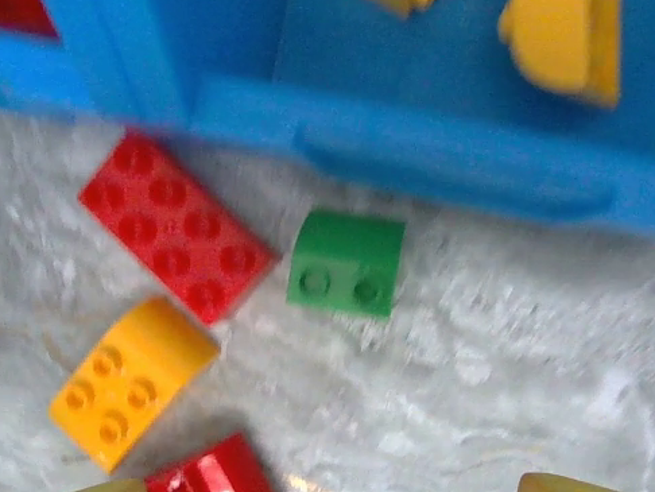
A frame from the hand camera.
- If pixel rows were numbered from the bottom of the photo upward, which of the yellow brick seen at (131, 382) or the green brick seen at (347, 263) would sit on a higher-numbered row?
= the green brick
- If the robot pushed the green brick seen at (347, 263) sideways toward the long red brick seen at (178, 243), would it push to the right or left, as seen by the camera?
= left
- Reading the photo as a north-up map, which of the green brick seen at (347, 263) or the yellow brick seen at (131, 382) would you reach first when walking in from its southern edge?
= the yellow brick
- From the viewpoint of someone facing the lens, which side is the green brick seen at (347, 263) on when compared to the yellow brick seen at (131, 382), left or right?
= left
